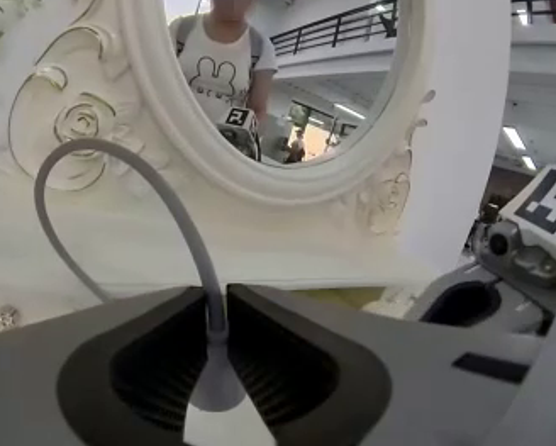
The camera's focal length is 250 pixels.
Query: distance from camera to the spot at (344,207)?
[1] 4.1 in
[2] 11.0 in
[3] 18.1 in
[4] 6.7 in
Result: 3
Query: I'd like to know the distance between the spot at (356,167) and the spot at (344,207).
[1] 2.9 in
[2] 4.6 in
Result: 1
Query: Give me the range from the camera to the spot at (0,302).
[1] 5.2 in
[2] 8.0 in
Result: 1
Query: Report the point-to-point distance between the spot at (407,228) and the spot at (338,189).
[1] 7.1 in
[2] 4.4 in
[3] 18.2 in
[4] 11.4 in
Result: 4
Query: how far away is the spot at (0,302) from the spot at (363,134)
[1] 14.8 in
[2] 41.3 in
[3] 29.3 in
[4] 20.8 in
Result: 4
